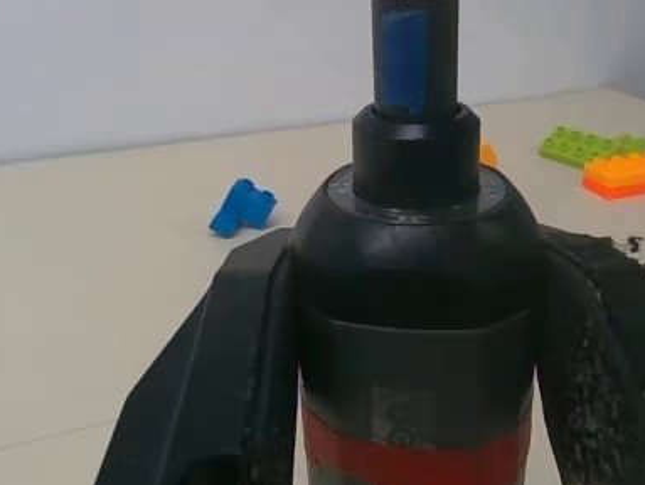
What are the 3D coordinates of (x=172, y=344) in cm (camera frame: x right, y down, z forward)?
(-1.6, 1.1, 7.2)

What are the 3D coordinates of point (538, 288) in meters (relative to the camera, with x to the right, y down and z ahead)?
(0.026, 0.006, 0.082)

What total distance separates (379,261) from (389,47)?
2.5 cm

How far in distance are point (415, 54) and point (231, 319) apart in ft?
0.117

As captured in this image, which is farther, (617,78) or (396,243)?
(617,78)

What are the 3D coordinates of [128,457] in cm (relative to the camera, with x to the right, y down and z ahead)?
(-1.7, 1.9, 6.3)

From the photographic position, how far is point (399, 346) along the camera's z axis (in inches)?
3.11

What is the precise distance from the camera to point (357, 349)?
0.081 metres

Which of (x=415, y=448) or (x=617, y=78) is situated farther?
(x=617, y=78)

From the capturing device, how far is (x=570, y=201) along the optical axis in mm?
522

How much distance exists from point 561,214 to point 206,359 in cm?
47.7

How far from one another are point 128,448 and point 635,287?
0.054 m

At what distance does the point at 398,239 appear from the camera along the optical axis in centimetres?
7.8

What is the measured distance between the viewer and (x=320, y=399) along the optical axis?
90 millimetres

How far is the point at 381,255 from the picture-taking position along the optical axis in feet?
0.255

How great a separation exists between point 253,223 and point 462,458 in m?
0.415

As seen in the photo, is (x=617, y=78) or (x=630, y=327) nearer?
(x=630, y=327)

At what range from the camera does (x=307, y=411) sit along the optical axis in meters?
0.095

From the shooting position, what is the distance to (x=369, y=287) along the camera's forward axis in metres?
0.078

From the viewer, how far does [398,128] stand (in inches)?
3.09

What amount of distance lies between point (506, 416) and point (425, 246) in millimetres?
26
